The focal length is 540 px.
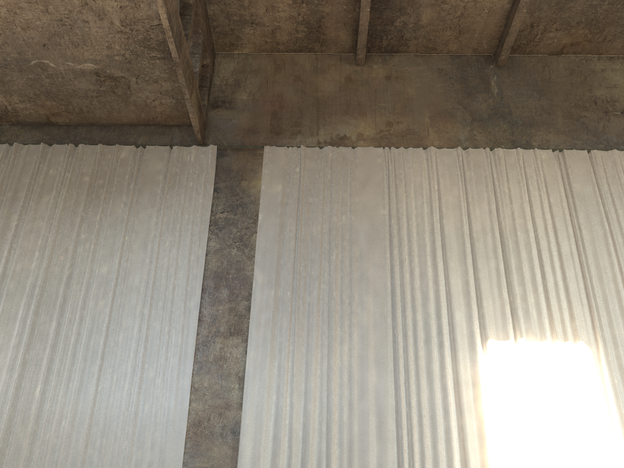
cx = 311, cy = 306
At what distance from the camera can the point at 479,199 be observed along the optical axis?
10564mm

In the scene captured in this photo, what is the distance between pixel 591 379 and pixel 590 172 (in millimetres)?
4398

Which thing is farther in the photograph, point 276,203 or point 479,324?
point 276,203

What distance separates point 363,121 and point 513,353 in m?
5.85

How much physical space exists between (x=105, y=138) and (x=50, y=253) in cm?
299

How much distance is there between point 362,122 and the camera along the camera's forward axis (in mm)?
11596

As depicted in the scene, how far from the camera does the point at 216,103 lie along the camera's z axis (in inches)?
466

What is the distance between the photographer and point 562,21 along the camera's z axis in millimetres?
11581

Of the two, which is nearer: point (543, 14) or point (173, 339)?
point (173, 339)

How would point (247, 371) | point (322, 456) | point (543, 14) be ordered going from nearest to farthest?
1. point (322, 456)
2. point (247, 371)
3. point (543, 14)

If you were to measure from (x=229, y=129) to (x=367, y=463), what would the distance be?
748 cm

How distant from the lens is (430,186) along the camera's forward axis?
10.7 meters

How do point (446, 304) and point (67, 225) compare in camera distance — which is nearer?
point (446, 304)

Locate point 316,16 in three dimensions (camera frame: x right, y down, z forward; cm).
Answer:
(10, -627, 1157)

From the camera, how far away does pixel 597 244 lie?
10.1m

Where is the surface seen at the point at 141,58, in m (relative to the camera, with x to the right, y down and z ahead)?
(-3.19, -4.62, 10.00)

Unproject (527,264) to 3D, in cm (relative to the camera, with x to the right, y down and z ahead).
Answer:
(401, -79, 997)

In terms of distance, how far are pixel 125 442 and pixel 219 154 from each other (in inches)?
240

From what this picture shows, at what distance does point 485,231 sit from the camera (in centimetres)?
1025

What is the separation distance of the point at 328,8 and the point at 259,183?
4114 mm

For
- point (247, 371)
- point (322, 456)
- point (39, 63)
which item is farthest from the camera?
point (39, 63)

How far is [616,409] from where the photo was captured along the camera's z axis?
8.76 metres

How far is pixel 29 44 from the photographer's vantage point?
975 centimetres
